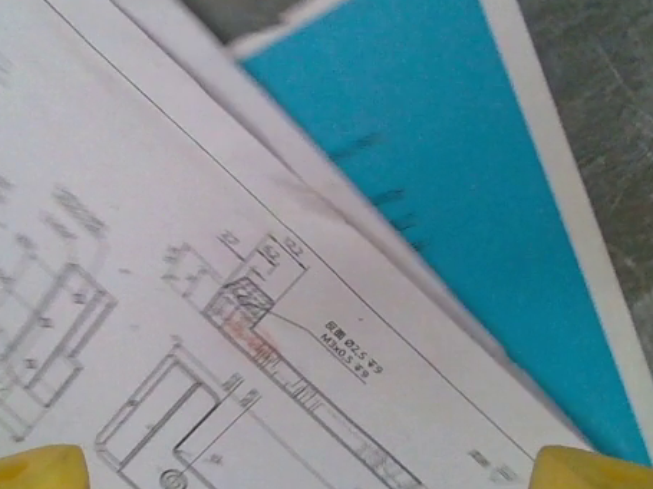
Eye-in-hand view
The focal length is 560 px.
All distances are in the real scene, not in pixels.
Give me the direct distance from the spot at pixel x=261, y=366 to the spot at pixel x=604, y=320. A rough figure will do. 3 inches.
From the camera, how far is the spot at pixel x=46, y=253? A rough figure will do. 6 inches.
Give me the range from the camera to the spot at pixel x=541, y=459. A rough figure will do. 4 inches.
